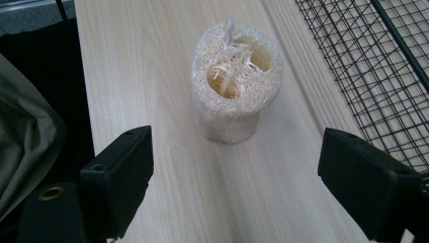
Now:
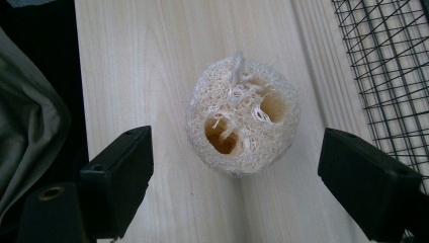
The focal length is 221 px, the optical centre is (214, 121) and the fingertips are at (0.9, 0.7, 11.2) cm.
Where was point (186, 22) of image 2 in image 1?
[177, 25]
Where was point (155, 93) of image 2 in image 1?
[154, 83]
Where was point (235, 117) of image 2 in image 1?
[231, 67]
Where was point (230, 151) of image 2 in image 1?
[230, 97]
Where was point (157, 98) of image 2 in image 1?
[156, 87]
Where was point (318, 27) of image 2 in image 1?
[287, 22]
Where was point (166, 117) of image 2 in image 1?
[165, 102]
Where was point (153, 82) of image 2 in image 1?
[151, 74]
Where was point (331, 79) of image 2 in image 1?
[304, 60]
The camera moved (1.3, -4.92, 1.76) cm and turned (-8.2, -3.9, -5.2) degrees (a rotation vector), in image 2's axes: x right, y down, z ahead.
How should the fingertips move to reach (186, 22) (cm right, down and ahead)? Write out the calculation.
Match in image 1: (177, 25)
Lens distortion: small
Without the rotation = (177, 25) rotated by (8.2, 3.9, 5.2) degrees = (201, -17)
Disparity in y = -17 - 22 = -39 px
Pixels from centre = -17 - 121 = -138 px
Depth = (focal length * move down - pixels from centre * move ahead) / disparity = (221 * (-4.92) - (-138) * 1.76) / (-39) = (-1087.32 - (-242.88)) / (-39) = -844.44 / (-39) = 21.7 cm
Right of the camera = (x - centre x) * depth / focal length = (186 - 214) * 21.7 / 221 = -2.7 cm
Down from the camera = (y - centre y) * depth / focal length = (22 - 121) * 21.7 / 221 = -9.7 cm
Offset = (right, down, depth) - fingertips = (-2.7, -9.7, 21.7) - (0.9, 0.7, 11.2) = (-3.6, -10.4, 10.5) cm
Is that point where the fingertips would close? no
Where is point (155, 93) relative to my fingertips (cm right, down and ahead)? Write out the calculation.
Match in image 1: (154, 83)
Lens distortion: small
Without the rotation = (154, 83) rotated by (8.2, 3.9, 5.2) degrees = (173, 45)
Disparity in y = 45 - 93 = -48 px
Pixels from centre = 45 - 121 = -76 px
Depth = (focal length * move down - pixels from centre * move ahead) / disparity = (221 * (-4.92) - (-76) * 1.76) / (-48) = (-1087.32 - (-133.76)) / (-48) = -953.56 / (-48) = 19.9 cm
Right of the camera = (x - centre x) * depth / focal length = (155 - 214) * 19.9 / 221 = -5.3 cm
Down from the camera = (y - centre y) * depth / focal length = (93 - 121) * 19.9 / 221 = -2.5 cm
Offset = (right, down, depth) - fingertips = (-5.3, -2.5, 19.9) - (0.9, 0.7, 11.2) = (-6.2, -3.2, 8.7) cm
Is that point where the fingertips would close? no
